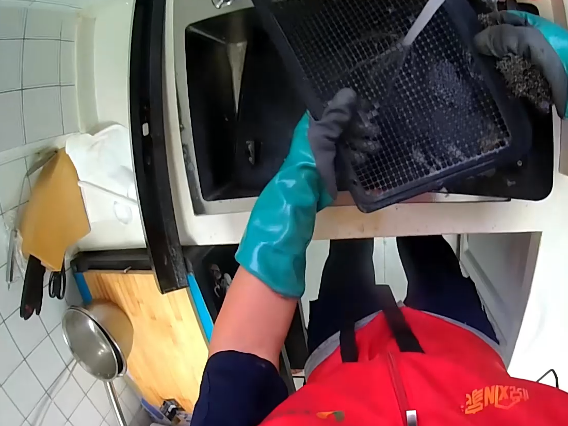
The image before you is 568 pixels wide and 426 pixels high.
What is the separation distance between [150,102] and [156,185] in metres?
0.150

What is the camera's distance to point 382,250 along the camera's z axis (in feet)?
4.290

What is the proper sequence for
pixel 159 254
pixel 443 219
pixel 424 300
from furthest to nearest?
pixel 424 300 → pixel 159 254 → pixel 443 219

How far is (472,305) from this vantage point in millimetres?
593

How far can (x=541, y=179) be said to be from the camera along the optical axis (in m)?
0.347

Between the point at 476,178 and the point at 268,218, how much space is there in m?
0.307

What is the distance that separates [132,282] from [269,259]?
401mm

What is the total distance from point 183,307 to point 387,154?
481mm

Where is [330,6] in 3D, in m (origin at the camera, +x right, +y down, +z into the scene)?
(0.050, -0.291, 0.374)

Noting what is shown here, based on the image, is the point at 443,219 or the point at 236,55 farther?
the point at 236,55

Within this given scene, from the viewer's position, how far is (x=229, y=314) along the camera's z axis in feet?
1.200

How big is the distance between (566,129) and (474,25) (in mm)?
285

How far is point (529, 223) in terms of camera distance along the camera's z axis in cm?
45.5

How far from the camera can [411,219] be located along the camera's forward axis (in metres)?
0.507

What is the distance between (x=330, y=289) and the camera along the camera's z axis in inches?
31.31

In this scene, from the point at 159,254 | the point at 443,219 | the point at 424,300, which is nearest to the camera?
the point at 443,219

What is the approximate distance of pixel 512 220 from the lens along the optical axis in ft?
1.521

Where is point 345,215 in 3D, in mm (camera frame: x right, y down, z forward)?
(108, 4, 557)

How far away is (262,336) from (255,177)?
1.173 ft

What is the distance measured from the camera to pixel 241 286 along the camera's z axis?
0.382 m

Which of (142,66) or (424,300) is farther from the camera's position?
(424,300)

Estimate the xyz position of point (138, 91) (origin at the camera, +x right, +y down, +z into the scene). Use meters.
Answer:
(-0.277, -0.225, 0.516)
